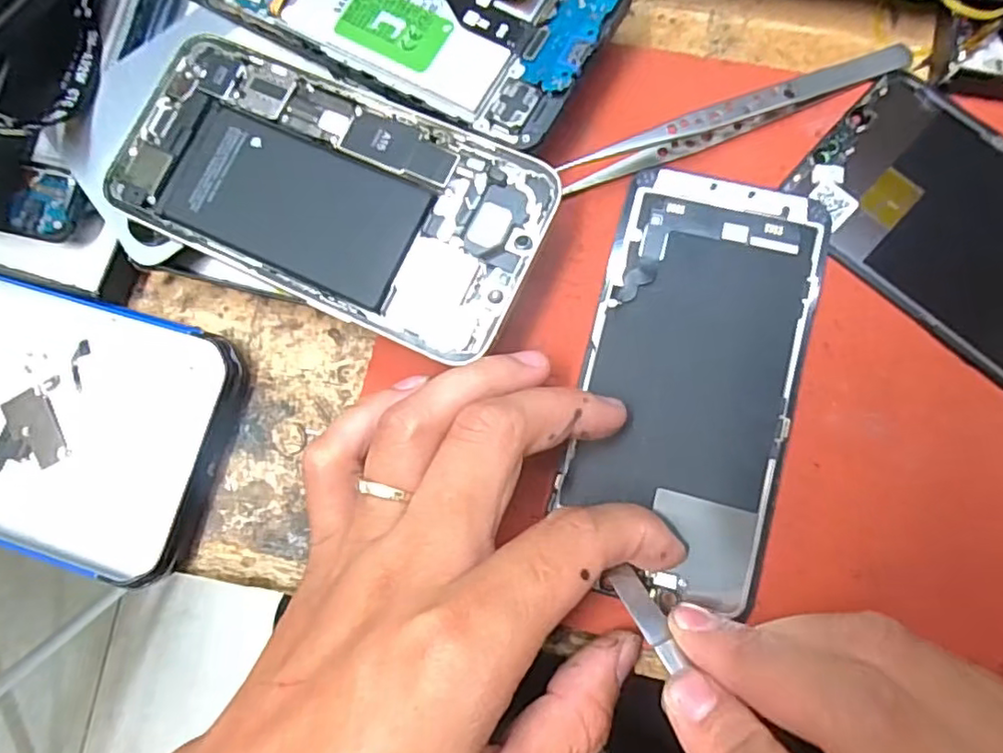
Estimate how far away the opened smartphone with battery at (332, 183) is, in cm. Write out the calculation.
Edges: (140, 111), (523, 280)
True size ~ 13.4 cm
Size in the image = sqrt((523 - 140)**2 + (280 - 111)**2) = 419 px
Focal length ~ 630 px
Distance = focal length * true size / size in the image = 630 * 13.4 / 419 = 20.1 cm
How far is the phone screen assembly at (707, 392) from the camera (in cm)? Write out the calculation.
Edges: (755, 186), (662, 604)
True size ~ 13.8 cm
Size in the image = sqrt((755 - 662)**2 + (604 - 186)**2) = 428 px
Distance = focal length * true size / size in the image = 630 * 13.8 / 428 = 20.3 cm
